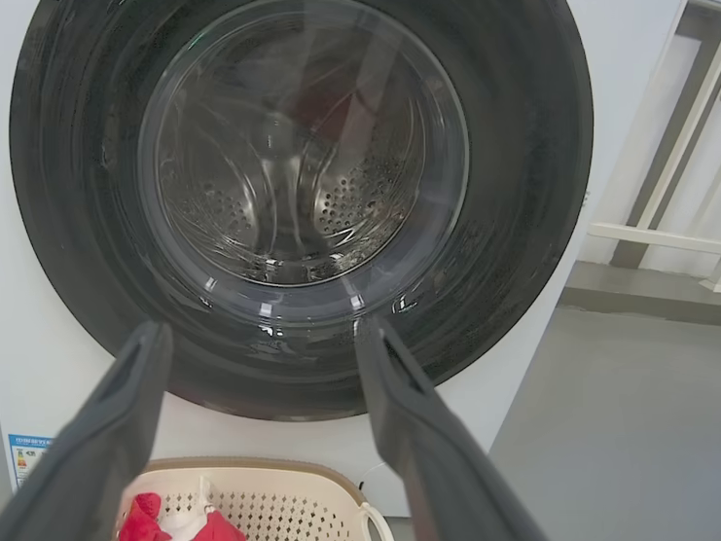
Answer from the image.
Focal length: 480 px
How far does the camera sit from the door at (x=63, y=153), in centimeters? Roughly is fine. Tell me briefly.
The z-distance from the camera to the door at (x=63, y=153) is 33 cm.
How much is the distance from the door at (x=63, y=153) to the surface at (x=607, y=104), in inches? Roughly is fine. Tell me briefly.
From the door at (x=63, y=153) to the surface at (x=607, y=104) it is 18 in.
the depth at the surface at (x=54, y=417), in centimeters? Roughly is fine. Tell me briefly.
Relative to the camera, the surface at (x=54, y=417) sits at a depth of 47 cm.
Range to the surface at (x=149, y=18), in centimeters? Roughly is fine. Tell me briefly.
The range from the camera to the surface at (x=149, y=18) is 31 cm.
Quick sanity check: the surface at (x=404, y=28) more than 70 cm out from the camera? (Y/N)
N.
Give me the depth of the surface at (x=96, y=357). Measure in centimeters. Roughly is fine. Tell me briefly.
The surface at (x=96, y=357) sits 44 cm from the camera.
